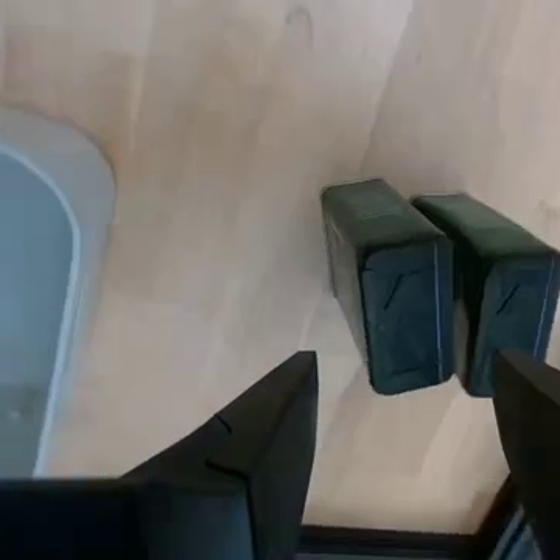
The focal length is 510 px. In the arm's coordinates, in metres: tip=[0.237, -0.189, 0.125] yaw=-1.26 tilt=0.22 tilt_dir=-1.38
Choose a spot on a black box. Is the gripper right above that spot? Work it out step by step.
Black box: pixel (386, 246)
Spot straight below the gripper: (338, 263)
Offset right in the picture ~ 0.013 m
Offset up in the picture ~ 0.010 m
Picture right, in the arm's axes = (cos(yaw), sin(yaw)) = (cos(-1.26), sin(-1.26)) = (0.306, -0.952)
Picture up, in the arm's axes = (-sin(yaw), cos(yaw)) = (0.952, 0.306)
Move = offset right * picture right + offset up * picture up = 0.013 * (0.306, -0.952) + 0.010 * (0.952, 0.306) = (0.013, -0.009) m
Target = tip + move = (0.237, -0.189) + (0.013, -0.009) = (0.250, -0.198) m
Length of the move = sqrt(0.013**2 + (-0.009)**2) = 0.016 m
Lined up (within 0.02 m)? 0.016 < 0.02, so yes
